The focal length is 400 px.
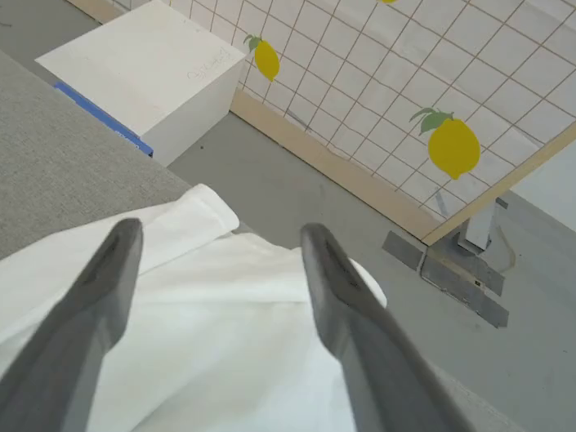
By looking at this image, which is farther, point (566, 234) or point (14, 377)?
point (566, 234)

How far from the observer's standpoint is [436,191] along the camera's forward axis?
74.2 centimetres

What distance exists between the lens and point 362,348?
0.08m

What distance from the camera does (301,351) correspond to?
200 mm

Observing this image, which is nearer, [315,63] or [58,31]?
[315,63]

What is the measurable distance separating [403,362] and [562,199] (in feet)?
3.00

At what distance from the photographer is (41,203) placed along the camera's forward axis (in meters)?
0.22

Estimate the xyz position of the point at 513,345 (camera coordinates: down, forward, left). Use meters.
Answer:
(0.232, 0.816, -0.396)

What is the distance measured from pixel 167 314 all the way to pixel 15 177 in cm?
13.0

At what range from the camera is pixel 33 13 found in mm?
802

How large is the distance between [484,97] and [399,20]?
0.16 metres

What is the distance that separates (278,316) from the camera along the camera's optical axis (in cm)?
21.5

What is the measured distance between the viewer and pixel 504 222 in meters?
0.94

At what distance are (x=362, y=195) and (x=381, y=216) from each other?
61mm

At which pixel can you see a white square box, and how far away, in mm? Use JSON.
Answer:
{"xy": [145, 69], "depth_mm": 622}

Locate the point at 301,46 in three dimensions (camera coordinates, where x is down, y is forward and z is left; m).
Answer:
(-0.280, 0.670, -0.023)

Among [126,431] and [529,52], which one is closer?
[126,431]

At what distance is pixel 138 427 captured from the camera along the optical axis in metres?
0.18
